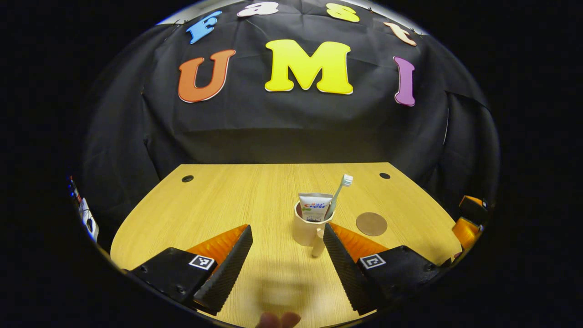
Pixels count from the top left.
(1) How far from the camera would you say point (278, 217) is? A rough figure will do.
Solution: around 342 mm
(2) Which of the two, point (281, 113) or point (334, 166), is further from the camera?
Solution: point (334, 166)
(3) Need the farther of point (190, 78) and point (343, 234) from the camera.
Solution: point (190, 78)
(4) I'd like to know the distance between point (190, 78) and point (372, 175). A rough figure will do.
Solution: around 920 mm
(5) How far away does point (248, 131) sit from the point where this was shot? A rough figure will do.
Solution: around 527 mm
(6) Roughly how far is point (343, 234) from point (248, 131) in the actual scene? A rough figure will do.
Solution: around 514 mm
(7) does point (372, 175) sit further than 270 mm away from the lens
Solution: yes
